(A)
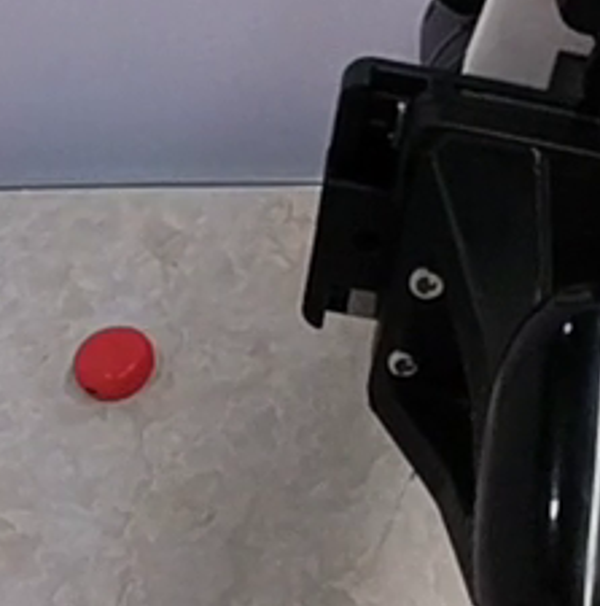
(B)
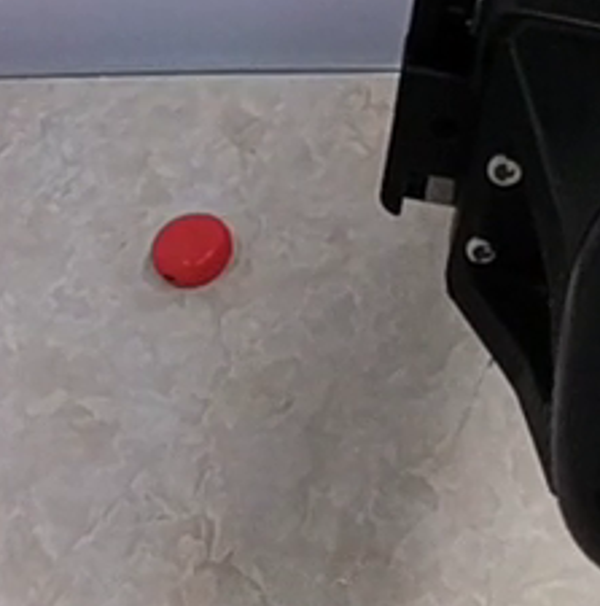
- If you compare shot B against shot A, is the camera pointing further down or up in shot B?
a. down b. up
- a.
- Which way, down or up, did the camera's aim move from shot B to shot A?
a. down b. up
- b.
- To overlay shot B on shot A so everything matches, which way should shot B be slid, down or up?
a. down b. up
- a.
